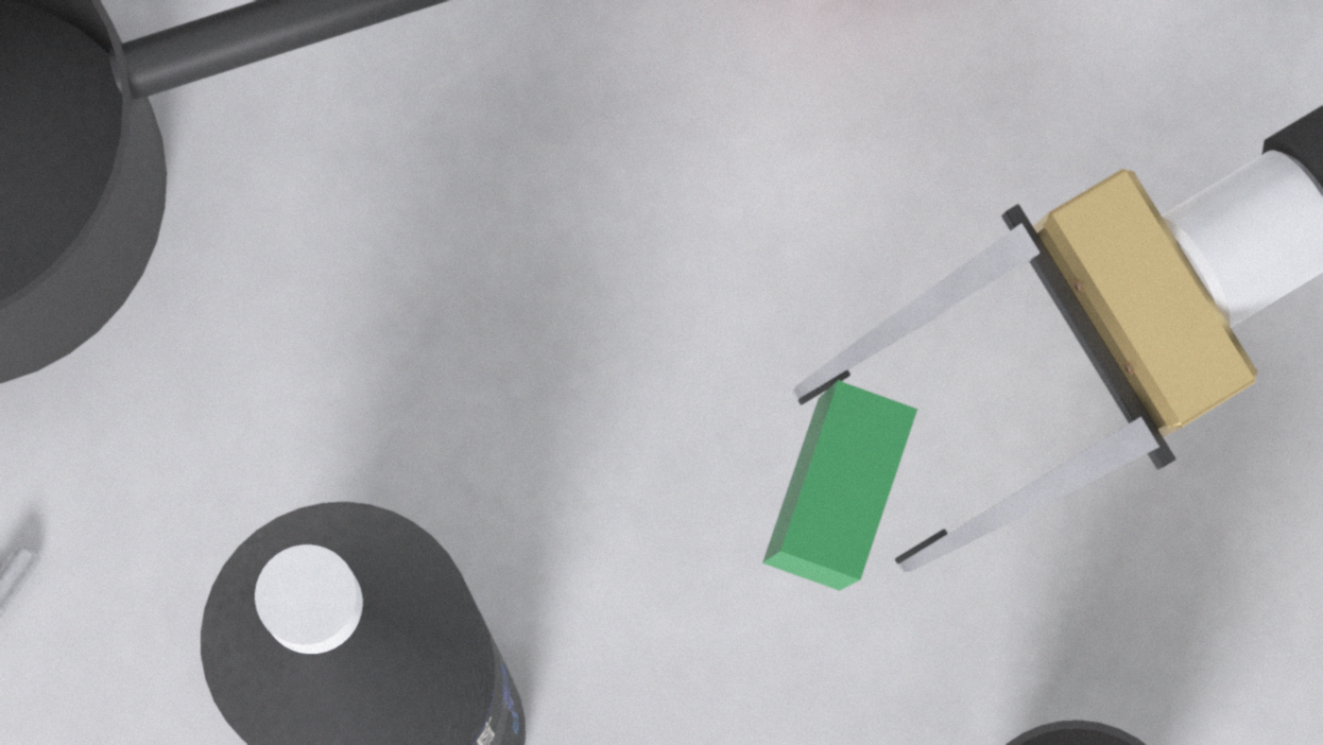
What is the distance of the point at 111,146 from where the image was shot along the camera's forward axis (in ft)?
4.52

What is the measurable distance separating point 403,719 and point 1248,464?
410mm

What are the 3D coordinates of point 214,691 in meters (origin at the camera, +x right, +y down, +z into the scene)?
(-0.141, 0.101, 1.091)

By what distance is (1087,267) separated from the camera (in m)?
1.22

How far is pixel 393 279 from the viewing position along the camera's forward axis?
136.5 cm

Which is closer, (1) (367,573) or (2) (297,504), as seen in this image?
(1) (367,573)

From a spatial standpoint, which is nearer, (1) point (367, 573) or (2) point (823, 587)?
(1) point (367, 573)

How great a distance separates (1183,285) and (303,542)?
0.34m

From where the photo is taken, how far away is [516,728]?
127.4cm

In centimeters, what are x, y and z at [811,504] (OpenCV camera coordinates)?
(5.2, 4.5, 119.2)

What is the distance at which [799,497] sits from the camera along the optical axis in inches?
46.92

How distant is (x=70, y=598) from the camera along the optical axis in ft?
4.39

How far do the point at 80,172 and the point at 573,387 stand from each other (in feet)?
0.71

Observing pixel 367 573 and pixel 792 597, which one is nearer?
pixel 367 573

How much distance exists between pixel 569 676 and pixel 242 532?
0.459 ft

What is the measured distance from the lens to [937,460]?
4.402 feet

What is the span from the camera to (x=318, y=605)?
1.02 meters
